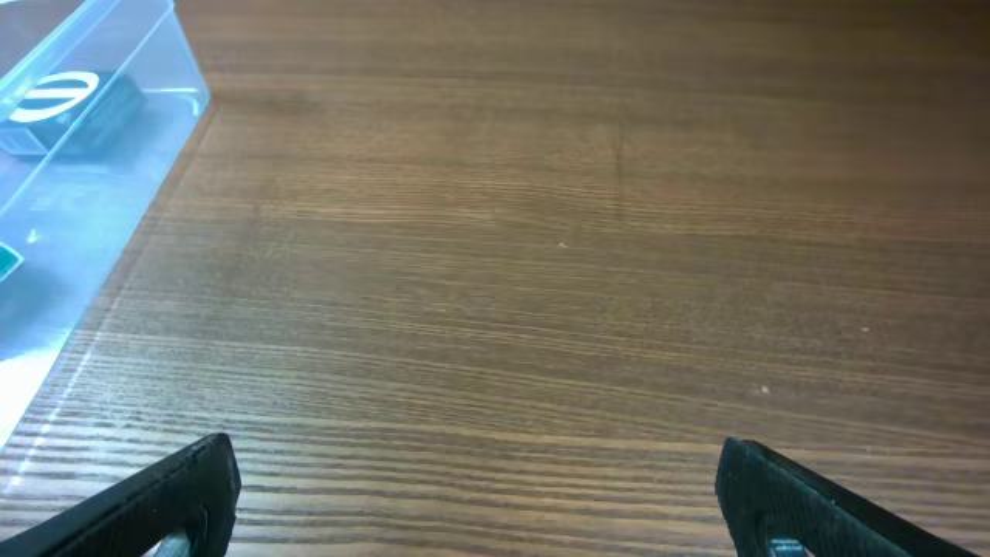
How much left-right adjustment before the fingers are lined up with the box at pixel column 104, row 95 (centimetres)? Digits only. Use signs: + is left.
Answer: +19.9
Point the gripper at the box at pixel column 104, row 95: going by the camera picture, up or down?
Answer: up
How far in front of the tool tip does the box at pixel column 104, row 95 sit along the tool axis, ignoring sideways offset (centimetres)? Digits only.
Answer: 19.6
